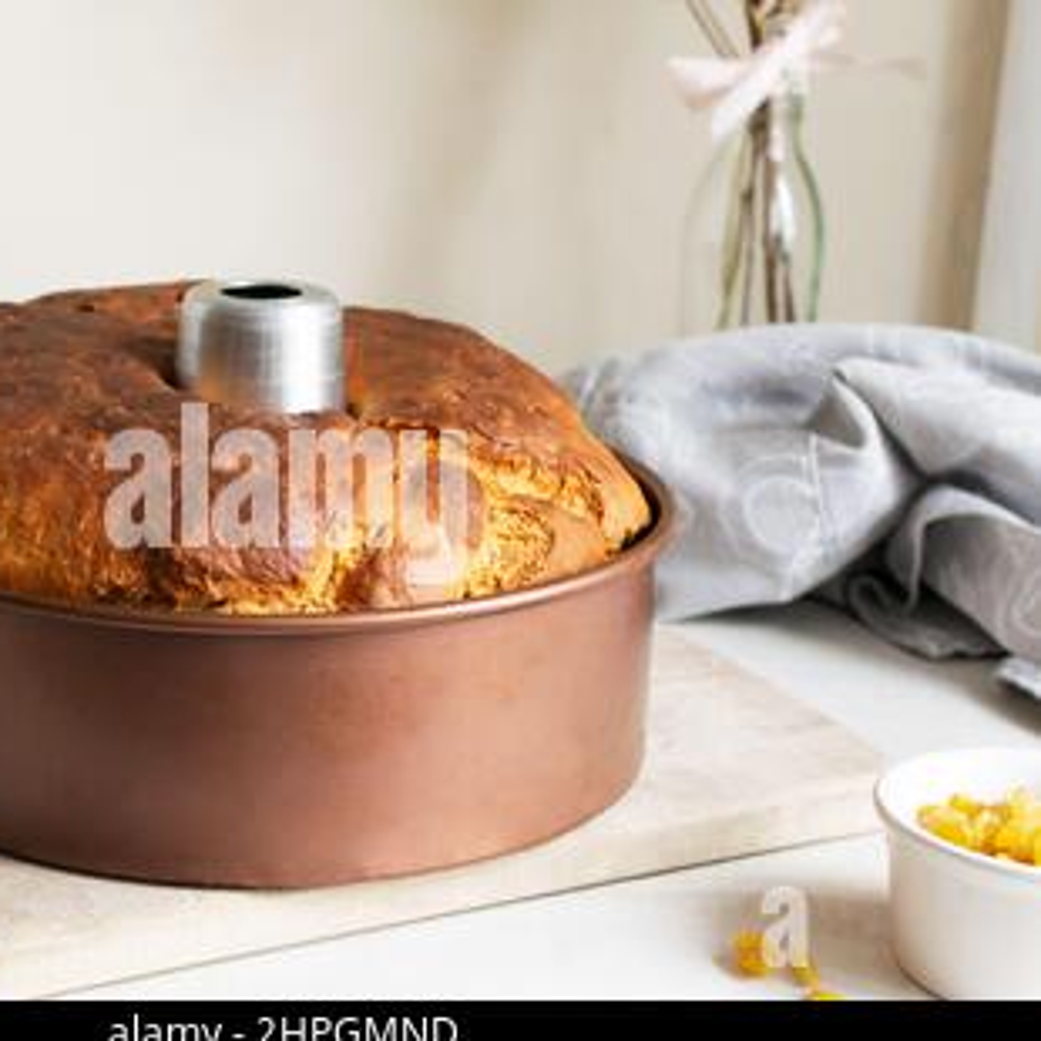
Width across the glass vase, please. Reply in plain English.
The glass vase is approximately 6.6 cm in width.

how far apart the pan center tube at (x=263, y=347) and the golden cake crust at (x=105, y=371)
Reply in plain English.
Measured in 3D, the distance from the pan center tube at (x=263, y=347) to the golden cake crust at (x=105, y=371) is 5.7 cm.

For a two-finger grasp, how wide is the pan center tube? Reply in plain English.
For the pan center tube, the width is 5.1 cm.

I want the one farther from the camera, the glass vase or the pan center tube. Reply in plain English.
Comparing the glass vase with the pan center tube, the object at greater depth is the glass vase.

